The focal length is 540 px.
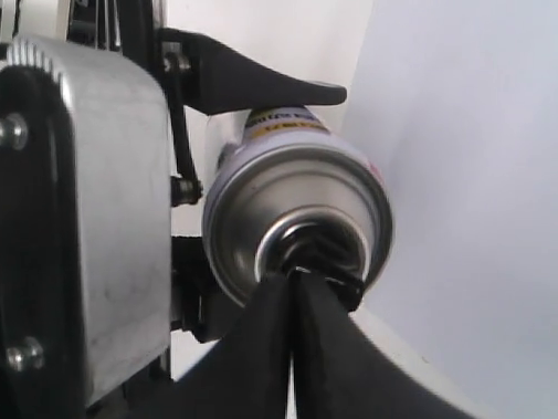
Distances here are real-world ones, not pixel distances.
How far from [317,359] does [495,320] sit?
15.8cm

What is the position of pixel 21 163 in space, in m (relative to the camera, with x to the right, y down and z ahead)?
(-0.055, -0.010, 0.117)

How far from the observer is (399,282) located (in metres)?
0.26

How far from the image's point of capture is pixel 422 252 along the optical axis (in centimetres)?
24.7

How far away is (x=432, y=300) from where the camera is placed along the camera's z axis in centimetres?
24.3

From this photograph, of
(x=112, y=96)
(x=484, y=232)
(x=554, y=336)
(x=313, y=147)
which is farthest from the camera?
(x=484, y=232)

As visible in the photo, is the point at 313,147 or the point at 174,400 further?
the point at 313,147

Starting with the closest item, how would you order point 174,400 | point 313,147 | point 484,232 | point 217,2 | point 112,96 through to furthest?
point 174,400
point 112,96
point 313,147
point 484,232
point 217,2

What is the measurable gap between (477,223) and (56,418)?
6.56 inches

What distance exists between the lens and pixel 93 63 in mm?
117

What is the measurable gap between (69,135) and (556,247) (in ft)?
0.54

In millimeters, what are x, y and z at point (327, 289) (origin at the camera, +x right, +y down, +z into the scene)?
(9, 16, 107)

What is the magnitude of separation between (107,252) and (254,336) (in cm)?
4.9

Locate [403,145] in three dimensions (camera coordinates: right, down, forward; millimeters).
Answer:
(59, -30, 255)

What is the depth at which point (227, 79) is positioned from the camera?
0.613 feet

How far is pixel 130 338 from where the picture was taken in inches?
5.18

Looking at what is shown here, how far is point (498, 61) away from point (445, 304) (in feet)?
0.34

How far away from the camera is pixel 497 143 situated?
213 millimetres

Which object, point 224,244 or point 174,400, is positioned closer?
point 174,400

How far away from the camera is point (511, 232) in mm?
209

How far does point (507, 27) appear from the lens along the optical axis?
20.8 centimetres

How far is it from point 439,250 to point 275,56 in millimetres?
177

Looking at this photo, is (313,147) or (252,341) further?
(313,147)
